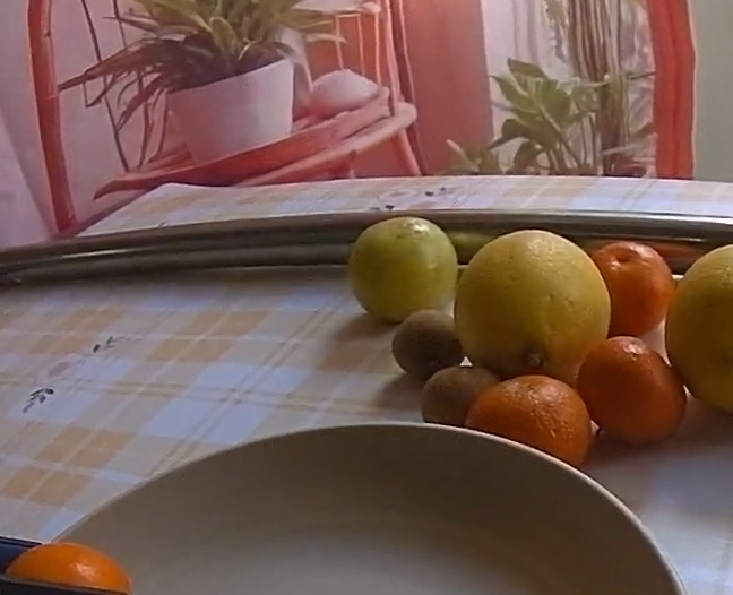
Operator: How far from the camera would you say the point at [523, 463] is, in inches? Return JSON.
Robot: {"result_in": 8.7}
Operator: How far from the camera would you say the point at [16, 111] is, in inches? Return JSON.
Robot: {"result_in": 30.0}
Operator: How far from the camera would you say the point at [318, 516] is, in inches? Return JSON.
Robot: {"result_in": 9.8}
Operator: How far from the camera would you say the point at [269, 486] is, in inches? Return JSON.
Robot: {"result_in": 10.0}
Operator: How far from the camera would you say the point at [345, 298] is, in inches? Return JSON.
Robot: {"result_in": 16.3}
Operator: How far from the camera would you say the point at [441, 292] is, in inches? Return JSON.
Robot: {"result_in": 14.4}
